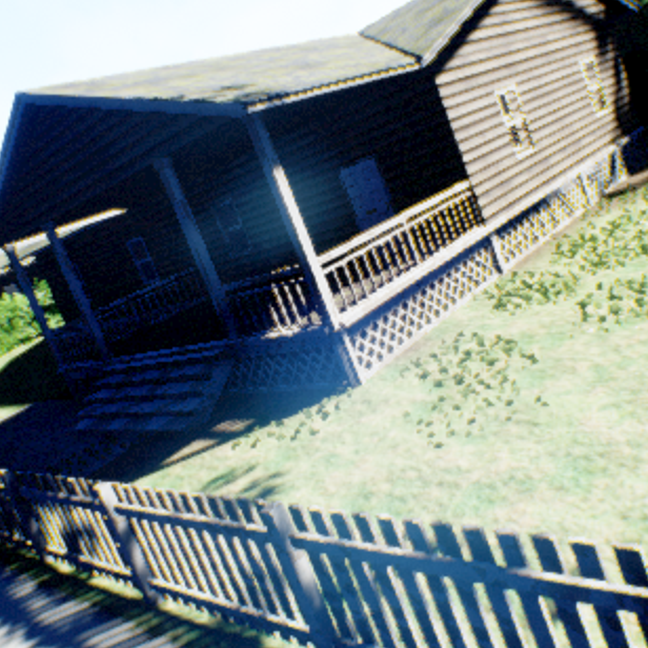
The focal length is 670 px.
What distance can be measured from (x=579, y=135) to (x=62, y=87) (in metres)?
12.6

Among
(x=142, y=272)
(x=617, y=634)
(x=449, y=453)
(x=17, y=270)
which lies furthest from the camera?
(x=142, y=272)

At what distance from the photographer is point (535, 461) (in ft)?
21.3

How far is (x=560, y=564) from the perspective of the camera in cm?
322

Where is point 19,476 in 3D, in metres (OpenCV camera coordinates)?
(-3.59, 1.77, 8.03)

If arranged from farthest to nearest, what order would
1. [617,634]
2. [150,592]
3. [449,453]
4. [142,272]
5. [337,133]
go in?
[142,272]
[337,133]
[449,453]
[150,592]
[617,634]

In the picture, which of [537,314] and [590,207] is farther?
[590,207]

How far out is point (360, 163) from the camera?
1491 centimetres

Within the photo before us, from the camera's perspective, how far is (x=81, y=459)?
12512mm

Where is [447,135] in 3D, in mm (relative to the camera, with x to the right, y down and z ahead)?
(2454, -3815, 13285)

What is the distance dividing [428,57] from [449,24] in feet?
3.70

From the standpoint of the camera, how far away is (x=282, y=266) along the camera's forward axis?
58.9ft

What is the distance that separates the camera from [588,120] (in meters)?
17.7

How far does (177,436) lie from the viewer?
1163cm

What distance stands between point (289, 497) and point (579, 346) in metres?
4.16

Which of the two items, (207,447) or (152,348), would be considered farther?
(152,348)

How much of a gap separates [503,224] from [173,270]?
11182mm

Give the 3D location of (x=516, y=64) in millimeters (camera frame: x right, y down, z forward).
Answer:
(4473, -6102, 15362)

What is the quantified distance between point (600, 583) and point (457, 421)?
4897mm

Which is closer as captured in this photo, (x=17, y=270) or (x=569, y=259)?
(x=569, y=259)

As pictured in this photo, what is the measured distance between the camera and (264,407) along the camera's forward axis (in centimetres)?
1138

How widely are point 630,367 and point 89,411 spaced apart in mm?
10937

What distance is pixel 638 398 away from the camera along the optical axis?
22.6 ft
